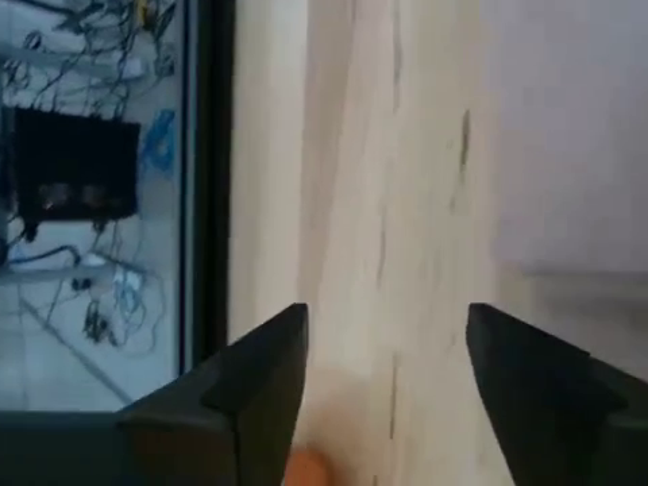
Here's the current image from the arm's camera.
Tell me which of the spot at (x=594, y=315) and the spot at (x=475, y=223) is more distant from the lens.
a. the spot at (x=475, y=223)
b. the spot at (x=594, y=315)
a.
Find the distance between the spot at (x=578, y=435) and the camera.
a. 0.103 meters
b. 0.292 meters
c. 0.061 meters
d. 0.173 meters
c.
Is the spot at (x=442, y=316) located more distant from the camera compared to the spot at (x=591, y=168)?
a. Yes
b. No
a.
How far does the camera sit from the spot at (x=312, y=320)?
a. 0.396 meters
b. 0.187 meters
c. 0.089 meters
b.
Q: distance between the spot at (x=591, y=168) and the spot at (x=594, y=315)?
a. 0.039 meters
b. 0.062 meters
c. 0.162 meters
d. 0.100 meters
a.
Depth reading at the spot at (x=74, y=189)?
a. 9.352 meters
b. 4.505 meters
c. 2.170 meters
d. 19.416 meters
c.
